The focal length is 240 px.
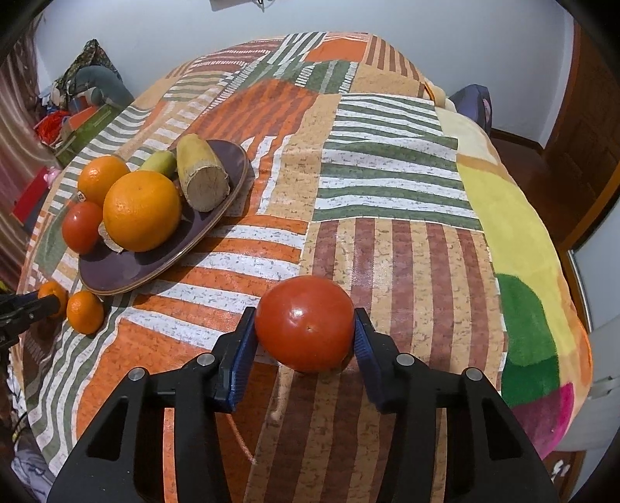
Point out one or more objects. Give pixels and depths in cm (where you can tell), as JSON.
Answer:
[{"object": "plate", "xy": [116, 271], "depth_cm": 15.2}, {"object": "yellow blanket", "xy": [515, 240]}, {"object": "red tomato", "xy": [305, 322], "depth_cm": 8.7}]

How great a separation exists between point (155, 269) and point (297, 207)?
108 millimetres

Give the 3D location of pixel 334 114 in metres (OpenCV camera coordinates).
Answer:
(0.034, -0.157, 0.229)

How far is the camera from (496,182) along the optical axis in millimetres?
181

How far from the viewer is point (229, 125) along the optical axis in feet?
0.845

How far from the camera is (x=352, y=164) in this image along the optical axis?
0.610 ft

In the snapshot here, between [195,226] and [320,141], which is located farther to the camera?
[320,141]

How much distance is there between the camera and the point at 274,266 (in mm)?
140

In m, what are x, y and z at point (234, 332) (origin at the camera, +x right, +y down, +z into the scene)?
(-0.029, 0.032, 0.093)

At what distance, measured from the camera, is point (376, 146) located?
0.590 ft

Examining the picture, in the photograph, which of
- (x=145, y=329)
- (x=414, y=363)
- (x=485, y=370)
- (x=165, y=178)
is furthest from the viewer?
(x=165, y=178)

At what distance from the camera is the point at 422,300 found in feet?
0.389

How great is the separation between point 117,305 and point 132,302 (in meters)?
0.019

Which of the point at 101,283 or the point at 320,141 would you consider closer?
the point at 101,283

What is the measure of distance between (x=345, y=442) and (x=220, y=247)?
134mm

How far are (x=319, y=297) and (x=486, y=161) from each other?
0.849ft

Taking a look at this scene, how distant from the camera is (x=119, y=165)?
17.1 centimetres

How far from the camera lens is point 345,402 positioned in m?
0.099
